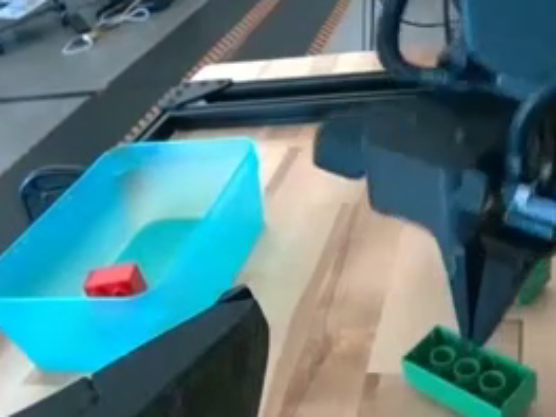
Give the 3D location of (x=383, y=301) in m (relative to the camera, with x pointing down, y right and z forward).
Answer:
(0.059, 0.068, 0.434)

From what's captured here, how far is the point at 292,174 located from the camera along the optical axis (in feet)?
1.965

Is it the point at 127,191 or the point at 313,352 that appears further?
the point at 127,191

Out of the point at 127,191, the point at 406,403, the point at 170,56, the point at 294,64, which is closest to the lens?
the point at 406,403

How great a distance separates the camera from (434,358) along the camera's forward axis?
14.05 inches

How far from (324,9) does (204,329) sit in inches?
138.20

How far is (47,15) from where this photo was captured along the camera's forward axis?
4.284 m

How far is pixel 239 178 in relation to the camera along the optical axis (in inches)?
19.60

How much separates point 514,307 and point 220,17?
3.507 meters

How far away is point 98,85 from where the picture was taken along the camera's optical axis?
3266 millimetres

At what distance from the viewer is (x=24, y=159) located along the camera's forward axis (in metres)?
2.761

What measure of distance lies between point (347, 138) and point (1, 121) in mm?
3089

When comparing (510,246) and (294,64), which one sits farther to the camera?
(294,64)

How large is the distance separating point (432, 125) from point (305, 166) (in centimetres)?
35.7

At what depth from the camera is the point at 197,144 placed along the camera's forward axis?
55.0cm

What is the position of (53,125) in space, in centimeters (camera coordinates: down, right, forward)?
(-33.4, -88.1, 296.5)

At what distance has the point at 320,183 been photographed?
57.7 centimetres

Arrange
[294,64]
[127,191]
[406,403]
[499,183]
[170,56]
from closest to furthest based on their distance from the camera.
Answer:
[499,183], [406,403], [127,191], [294,64], [170,56]

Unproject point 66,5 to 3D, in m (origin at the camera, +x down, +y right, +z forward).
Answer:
(-1.124, -1.139, 4.038)

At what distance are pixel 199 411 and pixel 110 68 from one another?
11.376 ft

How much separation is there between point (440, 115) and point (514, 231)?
6.3 centimetres

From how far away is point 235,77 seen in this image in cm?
81.7

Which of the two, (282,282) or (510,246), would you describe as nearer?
(510,246)
